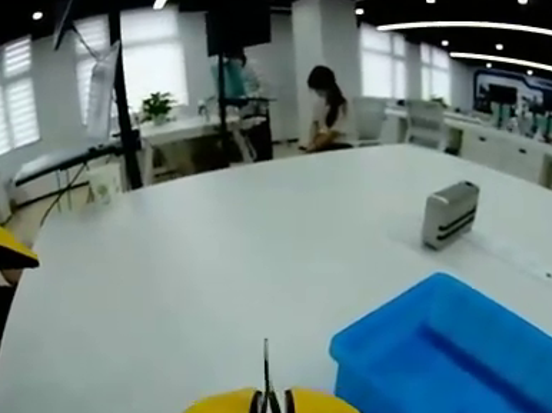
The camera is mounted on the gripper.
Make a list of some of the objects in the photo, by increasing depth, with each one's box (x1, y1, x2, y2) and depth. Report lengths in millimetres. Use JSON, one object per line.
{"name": "gray metal box", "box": [422, 181, 479, 250], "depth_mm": 315}
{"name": "black monitor", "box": [206, 3, 272, 56], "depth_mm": 1499}
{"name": "white office chair", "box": [352, 97, 389, 147], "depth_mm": 2147}
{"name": "white office chair", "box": [405, 100, 445, 150], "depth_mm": 2502}
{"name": "green potted plant", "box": [142, 93, 176, 124], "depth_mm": 2801}
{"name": "white window blind", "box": [74, 10, 189, 123], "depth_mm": 3624}
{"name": "black monitor", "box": [488, 84, 518, 104], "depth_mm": 3642}
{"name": "white window blind", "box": [360, 26, 408, 99], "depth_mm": 4688}
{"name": "white window blind", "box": [420, 44, 452, 104], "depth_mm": 4879}

